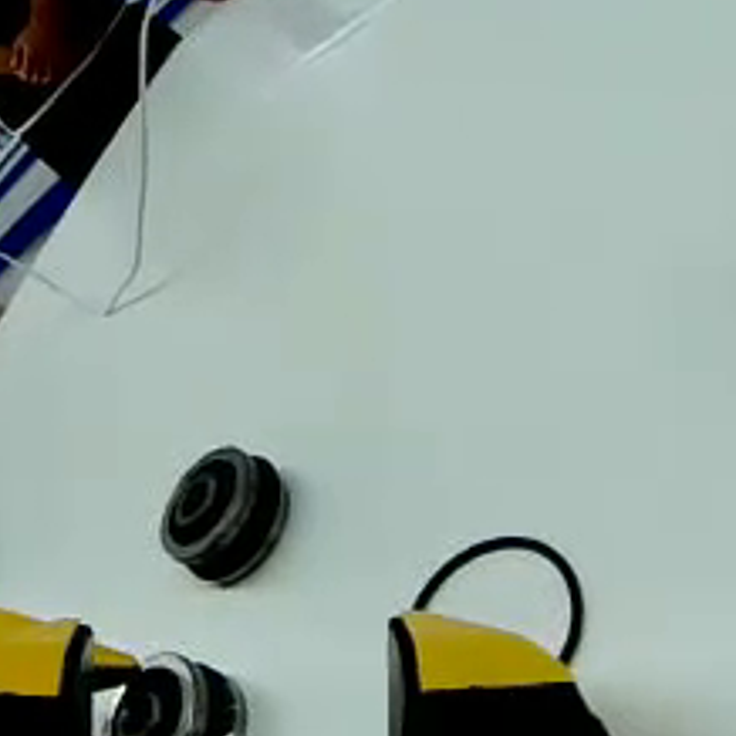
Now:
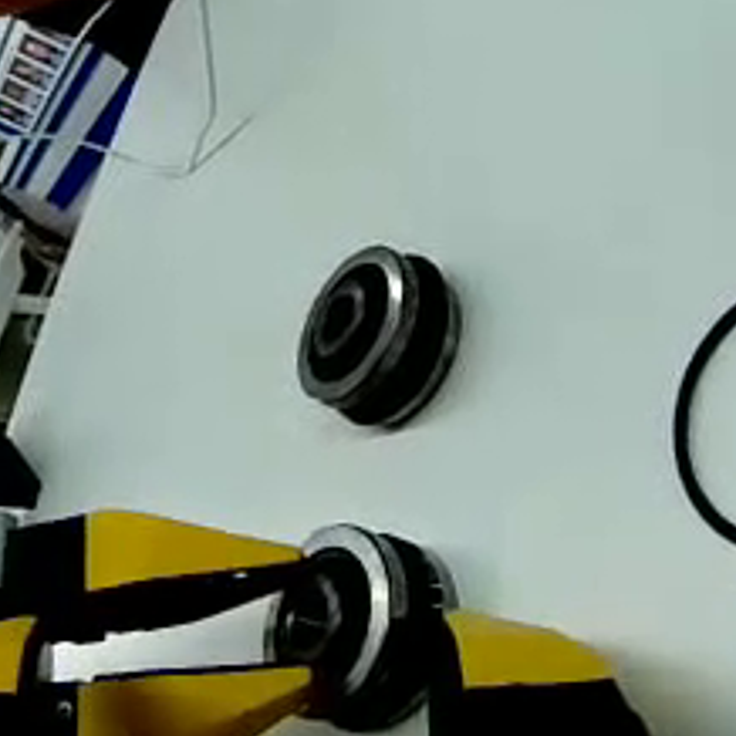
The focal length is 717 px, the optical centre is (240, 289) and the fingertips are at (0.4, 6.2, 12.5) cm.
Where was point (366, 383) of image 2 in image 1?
[207, 551]
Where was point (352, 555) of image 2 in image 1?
[174, 675]
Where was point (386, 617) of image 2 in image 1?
[189, 724]
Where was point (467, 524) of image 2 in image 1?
[265, 669]
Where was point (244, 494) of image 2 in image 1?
[103, 614]
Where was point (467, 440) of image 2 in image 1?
[273, 606]
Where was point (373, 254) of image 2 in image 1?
[228, 453]
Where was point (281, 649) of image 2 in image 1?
[115, 732]
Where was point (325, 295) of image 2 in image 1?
[189, 477]
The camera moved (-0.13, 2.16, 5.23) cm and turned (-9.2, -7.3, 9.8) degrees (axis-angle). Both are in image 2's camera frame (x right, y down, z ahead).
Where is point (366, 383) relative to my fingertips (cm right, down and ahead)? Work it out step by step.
Same point in image 1: (207, 551)
Lens distortion: too large to triangulate
Depth ≈ 15.7 cm
Right of the camera = (x − centre x) × depth ÷ focal length = (366 − 240) × 15.7 ÷ 717 = 2.8 cm
Down from the camera = (y − centre y) × depth ÷ focal length = (383 − 289) × 15.7 ÷ 717 = 2.1 cm
Offset = (right, down, depth) − fingertips = (2.8, 2.1, 15.7) − (0.4, 6.2, 12.5) = (2.4, -4.1, 3.2) cm
Would the fingertips close on that exact spot? no
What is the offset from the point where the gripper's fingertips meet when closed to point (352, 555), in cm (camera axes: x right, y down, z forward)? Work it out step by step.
Same point in image 1: (174, 675)
Lens distortion: too large to triangulate
Depth ≈ 13.1 cm
Right of the camera ≈ 2.2 cm
Down from the camera ≈ 5.1 cm
Offset = (right, down, depth) − fingertips = (2.2, 5.1, 13.1) − (0.4, 6.2, 12.5) = (1.8, -1.1, 0.6) cm
Would the fingertips close on that exact spot? maybe
